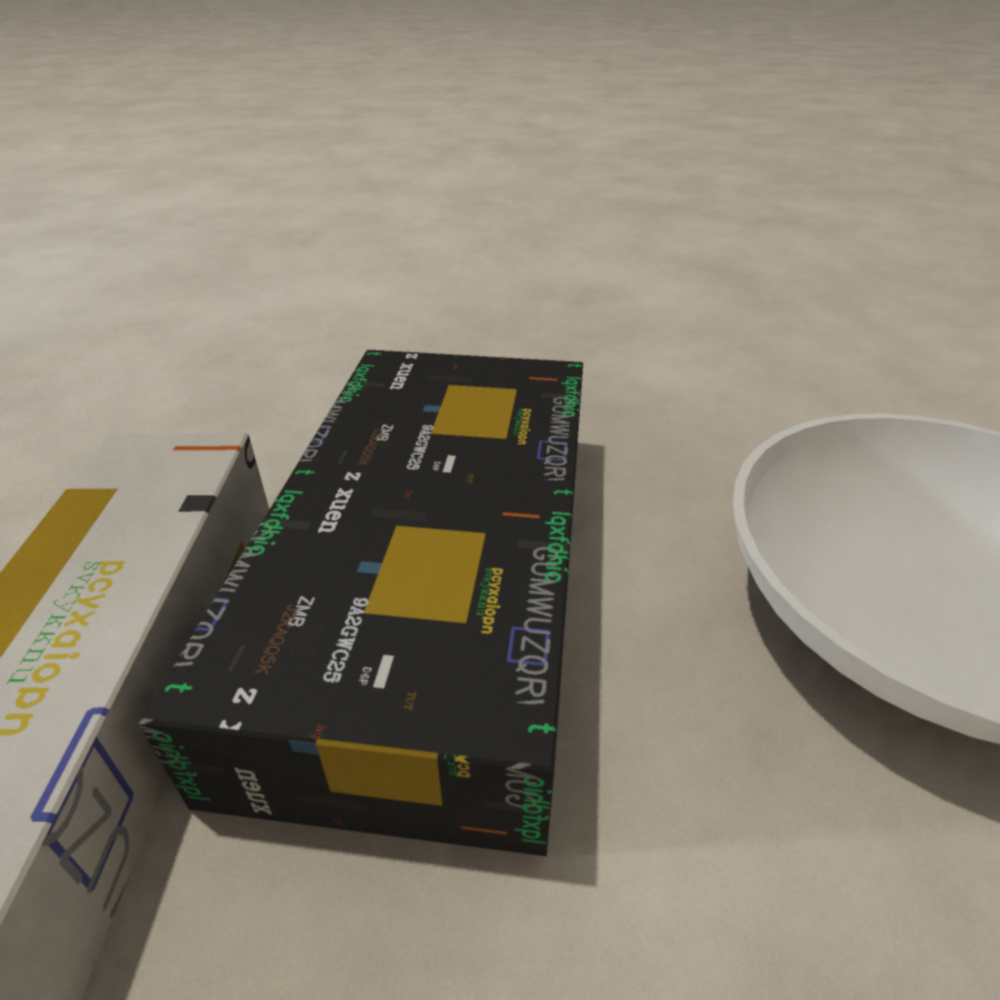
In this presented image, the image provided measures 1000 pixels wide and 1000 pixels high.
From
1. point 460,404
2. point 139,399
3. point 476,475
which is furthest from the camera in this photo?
point 139,399

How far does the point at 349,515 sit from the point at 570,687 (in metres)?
0.080

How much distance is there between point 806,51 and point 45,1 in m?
2.871

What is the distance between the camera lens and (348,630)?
0.162m

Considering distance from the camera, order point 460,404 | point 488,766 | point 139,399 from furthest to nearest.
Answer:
point 139,399
point 460,404
point 488,766

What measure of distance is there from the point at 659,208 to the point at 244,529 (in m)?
0.457

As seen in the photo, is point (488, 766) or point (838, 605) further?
point (838, 605)

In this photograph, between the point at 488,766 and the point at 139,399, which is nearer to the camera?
the point at 488,766

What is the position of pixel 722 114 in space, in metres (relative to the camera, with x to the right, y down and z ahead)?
(0.277, -0.480, 0.855)

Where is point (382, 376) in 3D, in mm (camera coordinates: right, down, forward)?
(-44, -46, 258)

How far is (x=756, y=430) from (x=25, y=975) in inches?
11.31

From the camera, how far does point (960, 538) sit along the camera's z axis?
0.774ft

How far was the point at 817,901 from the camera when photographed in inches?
5.97

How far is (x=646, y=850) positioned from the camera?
0.160 metres

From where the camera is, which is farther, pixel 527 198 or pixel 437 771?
pixel 527 198

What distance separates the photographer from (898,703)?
6.51 inches

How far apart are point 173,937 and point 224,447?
0.445ft

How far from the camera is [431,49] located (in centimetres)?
139.5

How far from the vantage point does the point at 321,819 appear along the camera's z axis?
0.161 metres

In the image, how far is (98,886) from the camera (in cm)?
14.3

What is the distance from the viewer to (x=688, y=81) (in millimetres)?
1062

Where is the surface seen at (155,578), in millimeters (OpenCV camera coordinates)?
(-89, 20, 177)

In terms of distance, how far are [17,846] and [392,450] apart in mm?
135
